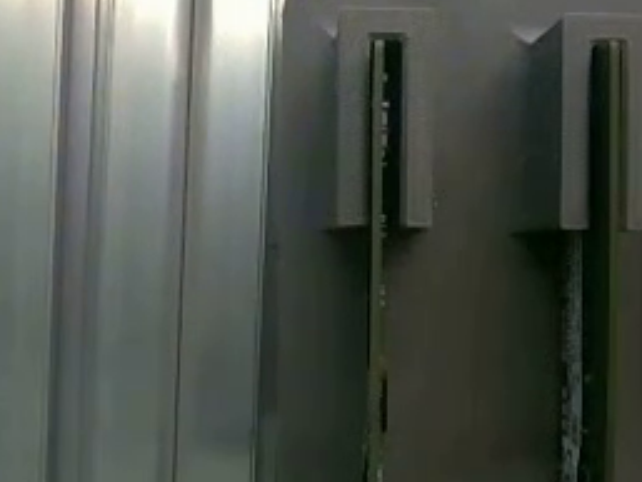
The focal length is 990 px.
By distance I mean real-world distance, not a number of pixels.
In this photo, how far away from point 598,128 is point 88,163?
93 millimetres

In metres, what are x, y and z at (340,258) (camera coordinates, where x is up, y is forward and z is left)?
(-0.003, 0.182, -0.004)

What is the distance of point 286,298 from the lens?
0.18 m

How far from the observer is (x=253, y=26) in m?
0.19

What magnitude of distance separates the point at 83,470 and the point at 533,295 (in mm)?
90

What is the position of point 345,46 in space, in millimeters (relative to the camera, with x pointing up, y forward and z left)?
(32, 161, -4)

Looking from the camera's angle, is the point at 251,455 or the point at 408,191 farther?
the point at 251,455

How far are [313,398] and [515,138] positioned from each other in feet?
0.20

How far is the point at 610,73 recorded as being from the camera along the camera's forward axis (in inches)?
6.15

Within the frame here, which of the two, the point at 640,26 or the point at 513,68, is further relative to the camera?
the point at 513,68

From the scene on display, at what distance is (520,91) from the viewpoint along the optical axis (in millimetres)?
183

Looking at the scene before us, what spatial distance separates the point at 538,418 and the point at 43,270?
0.10 m

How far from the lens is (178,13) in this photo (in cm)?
18.8

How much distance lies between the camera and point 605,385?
0.16 m

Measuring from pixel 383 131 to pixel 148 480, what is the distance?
0.263 feet

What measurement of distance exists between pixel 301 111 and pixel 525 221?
0.150ft

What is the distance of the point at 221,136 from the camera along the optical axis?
0.19 m

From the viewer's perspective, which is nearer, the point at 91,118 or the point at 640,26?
the point at 640,26

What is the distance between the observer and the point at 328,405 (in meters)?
0.18

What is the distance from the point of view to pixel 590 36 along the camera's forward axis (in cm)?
16.1

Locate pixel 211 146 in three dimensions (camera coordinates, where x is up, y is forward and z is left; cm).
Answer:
(1.8, 18.6, 2.1)
